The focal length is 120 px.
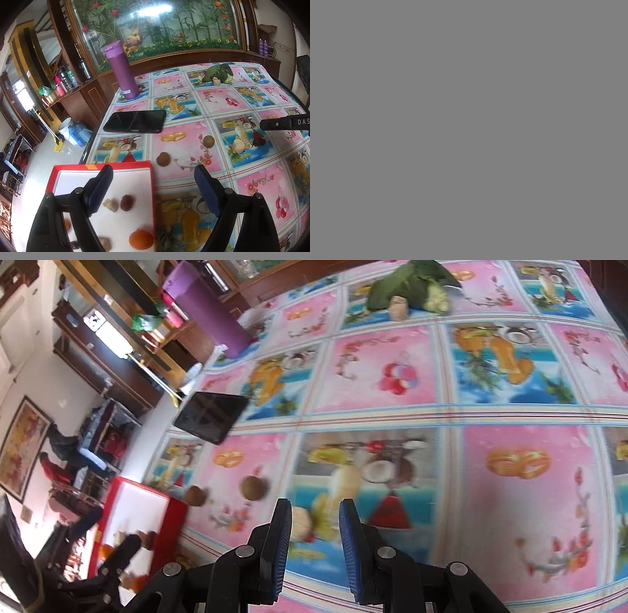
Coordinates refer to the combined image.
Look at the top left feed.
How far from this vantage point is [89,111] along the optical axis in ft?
4.368

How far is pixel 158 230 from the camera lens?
0.136 metres

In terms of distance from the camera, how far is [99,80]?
1185 millimetres

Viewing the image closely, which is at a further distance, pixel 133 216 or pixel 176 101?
pixel 176 101

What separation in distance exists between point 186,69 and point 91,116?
4.366 feet

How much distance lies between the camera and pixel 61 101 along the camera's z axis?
118.9cm

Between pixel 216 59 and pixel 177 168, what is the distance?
1.290m

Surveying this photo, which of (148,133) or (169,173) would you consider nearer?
(169,173)

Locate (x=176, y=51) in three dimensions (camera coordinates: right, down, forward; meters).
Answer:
(0.243, -0.848, 1.001)

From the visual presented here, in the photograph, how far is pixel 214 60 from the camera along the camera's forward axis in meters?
0.963

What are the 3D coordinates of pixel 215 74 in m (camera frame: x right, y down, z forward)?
(0.230, -0.219, 0.360)

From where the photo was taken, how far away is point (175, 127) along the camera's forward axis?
272mm

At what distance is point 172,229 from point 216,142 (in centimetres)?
17.8

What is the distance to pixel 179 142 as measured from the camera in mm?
241

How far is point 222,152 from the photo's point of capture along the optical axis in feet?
0.645

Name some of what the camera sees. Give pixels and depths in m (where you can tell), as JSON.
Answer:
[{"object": "orange", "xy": [141, 239]}, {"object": "bench", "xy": [242, 101], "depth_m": 0.272}, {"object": "dark red fruit", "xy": [126, 202], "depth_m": 0.160}, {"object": "red tray", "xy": [152, 186], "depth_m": 0.171}]

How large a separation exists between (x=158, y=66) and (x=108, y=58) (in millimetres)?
905

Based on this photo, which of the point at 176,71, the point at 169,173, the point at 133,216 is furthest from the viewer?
the point at 176,71
